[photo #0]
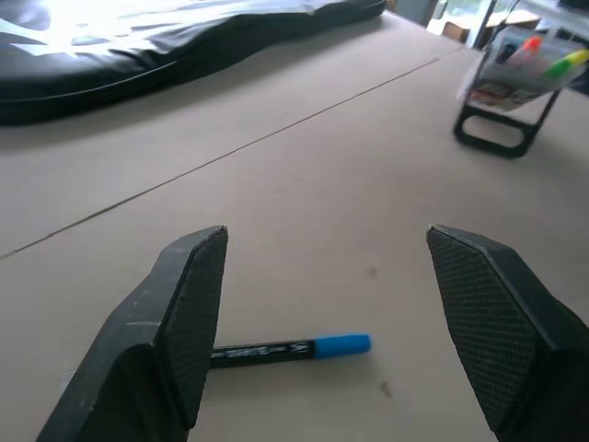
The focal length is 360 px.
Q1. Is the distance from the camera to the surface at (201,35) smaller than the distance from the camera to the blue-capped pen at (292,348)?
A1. no

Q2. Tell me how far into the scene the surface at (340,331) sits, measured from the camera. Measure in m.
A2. 0.208

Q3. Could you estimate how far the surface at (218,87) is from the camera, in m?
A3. 0.380

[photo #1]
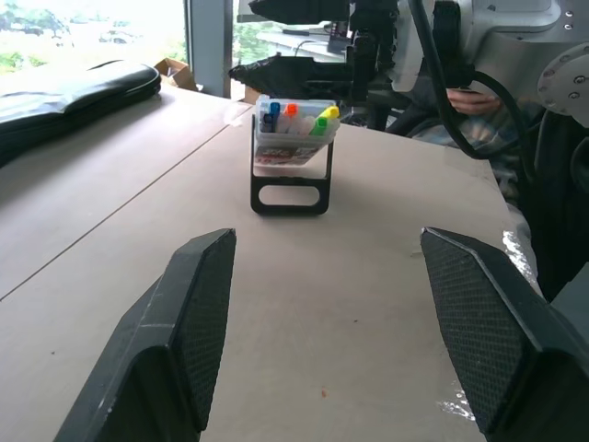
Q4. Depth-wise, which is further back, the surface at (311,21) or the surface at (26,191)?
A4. surface at (26,191)

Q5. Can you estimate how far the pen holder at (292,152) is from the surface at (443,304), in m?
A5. 0.242

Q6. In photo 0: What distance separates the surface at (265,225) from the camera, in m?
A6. 0.257

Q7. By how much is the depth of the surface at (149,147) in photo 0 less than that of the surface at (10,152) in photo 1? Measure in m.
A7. 0.053

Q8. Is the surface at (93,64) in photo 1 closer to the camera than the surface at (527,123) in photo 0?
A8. no

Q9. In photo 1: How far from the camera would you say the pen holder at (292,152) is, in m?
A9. 0.314

